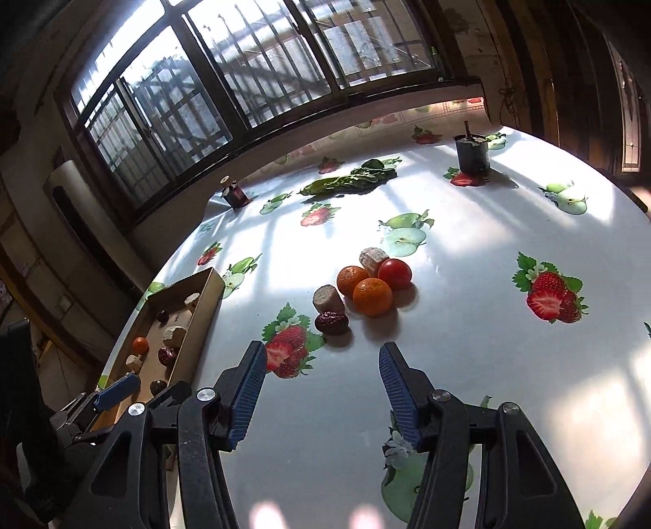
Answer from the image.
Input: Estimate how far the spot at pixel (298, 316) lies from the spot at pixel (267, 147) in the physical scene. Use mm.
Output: ~1226 mm
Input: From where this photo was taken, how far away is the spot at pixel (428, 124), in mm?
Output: ~508 mm
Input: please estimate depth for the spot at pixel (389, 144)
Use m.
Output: ~0.553 m
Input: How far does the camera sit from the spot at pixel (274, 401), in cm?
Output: ~20.3 cm
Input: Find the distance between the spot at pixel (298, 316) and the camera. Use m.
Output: ~0.269 m
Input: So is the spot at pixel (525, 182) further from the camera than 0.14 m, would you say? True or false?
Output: true
